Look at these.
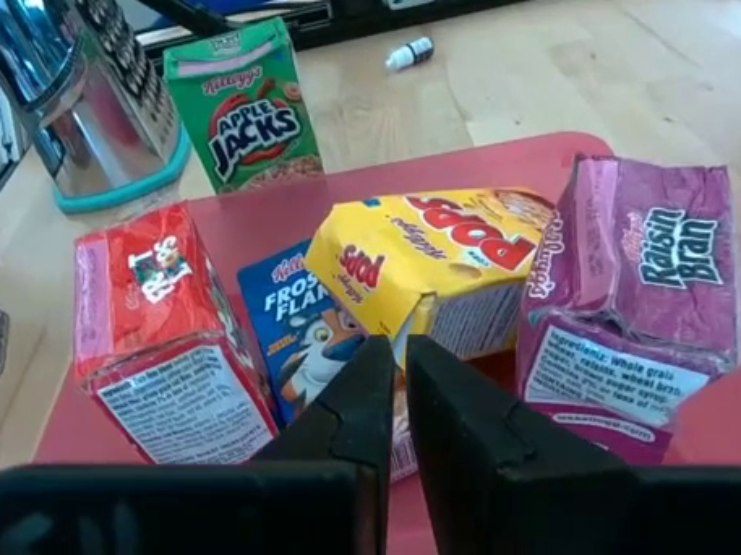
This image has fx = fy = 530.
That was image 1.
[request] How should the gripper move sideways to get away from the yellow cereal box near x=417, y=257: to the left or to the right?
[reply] left
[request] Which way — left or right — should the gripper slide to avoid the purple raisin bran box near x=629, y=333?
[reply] left
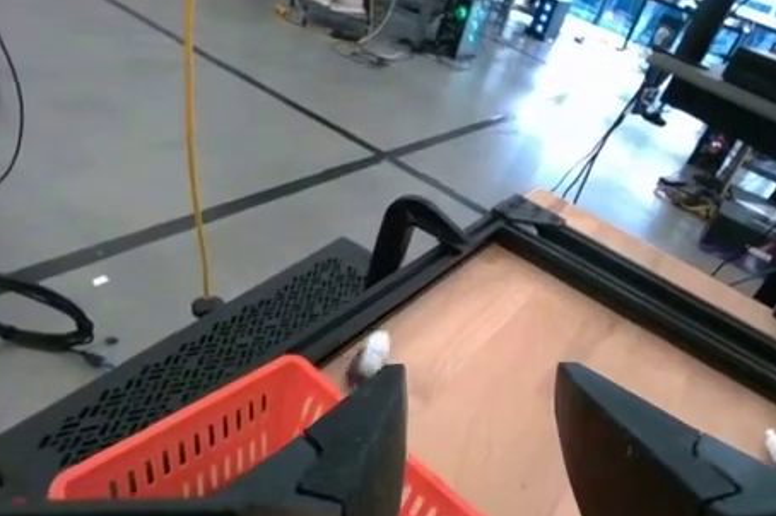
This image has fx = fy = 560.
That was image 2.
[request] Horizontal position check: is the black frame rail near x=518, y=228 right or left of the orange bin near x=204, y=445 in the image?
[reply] right
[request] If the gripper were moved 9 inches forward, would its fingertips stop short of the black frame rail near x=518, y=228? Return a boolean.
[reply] true
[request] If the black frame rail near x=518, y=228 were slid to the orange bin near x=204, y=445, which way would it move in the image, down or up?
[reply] down
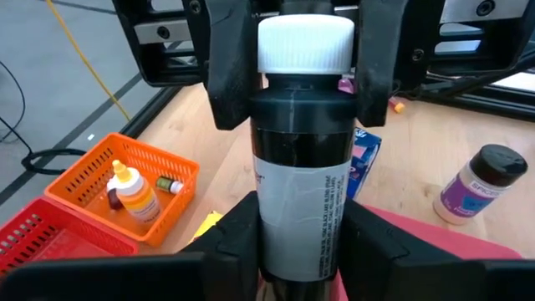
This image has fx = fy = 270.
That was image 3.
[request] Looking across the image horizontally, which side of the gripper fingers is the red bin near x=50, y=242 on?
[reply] left
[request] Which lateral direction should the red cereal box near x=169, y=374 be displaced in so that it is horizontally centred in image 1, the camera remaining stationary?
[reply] right
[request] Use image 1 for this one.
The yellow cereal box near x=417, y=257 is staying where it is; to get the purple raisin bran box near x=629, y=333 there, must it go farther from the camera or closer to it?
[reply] farther
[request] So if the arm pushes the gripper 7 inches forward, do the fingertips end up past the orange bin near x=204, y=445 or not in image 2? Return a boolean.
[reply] true
